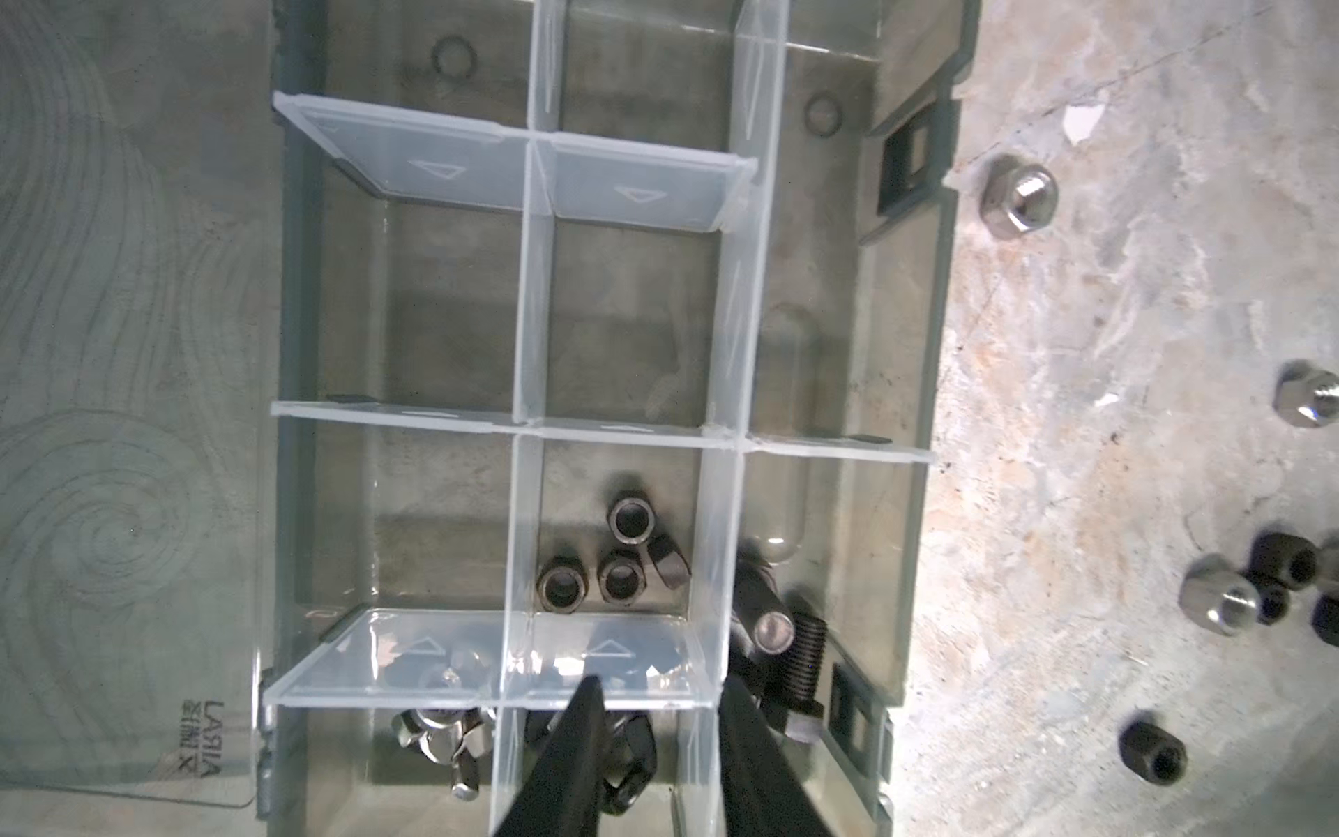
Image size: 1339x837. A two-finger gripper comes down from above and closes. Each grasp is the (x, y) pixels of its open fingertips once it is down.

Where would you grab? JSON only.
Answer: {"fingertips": [[994, 147], [1030, 262]]}

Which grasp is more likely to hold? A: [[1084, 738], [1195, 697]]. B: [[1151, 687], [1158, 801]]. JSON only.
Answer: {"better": "B", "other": "slips"}

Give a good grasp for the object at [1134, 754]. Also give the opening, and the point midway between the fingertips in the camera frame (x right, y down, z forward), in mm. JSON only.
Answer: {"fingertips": [[1117, 791], [1169, 704]], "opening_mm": 45, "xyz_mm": [226, 140, 219]}

